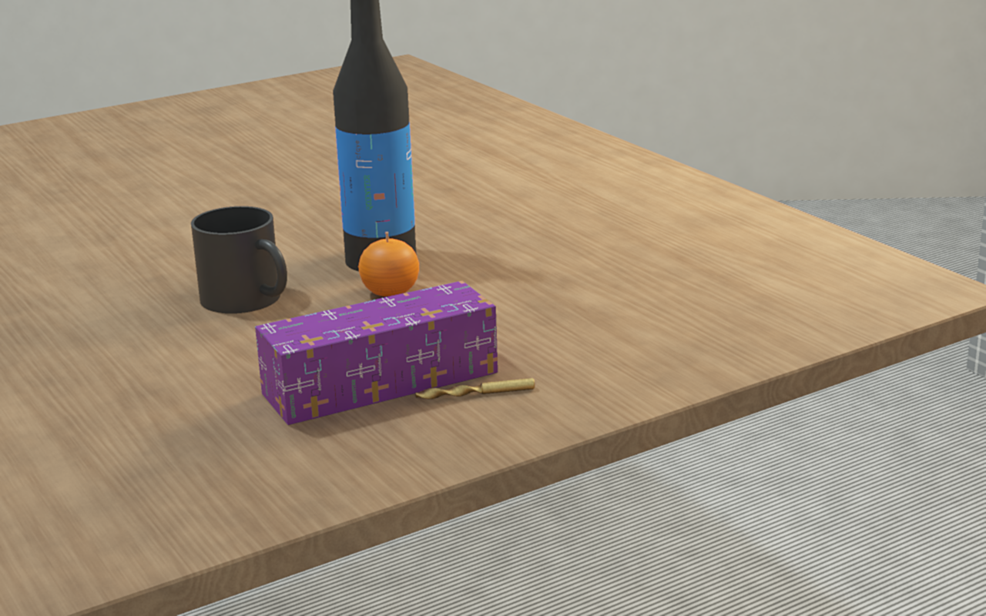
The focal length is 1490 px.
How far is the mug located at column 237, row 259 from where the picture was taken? ~1.4 m
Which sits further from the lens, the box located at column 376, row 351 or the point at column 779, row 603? the point at column 779, row 603
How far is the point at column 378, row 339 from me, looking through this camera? ~1.3 m
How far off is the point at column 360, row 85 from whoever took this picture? ~1.5 m
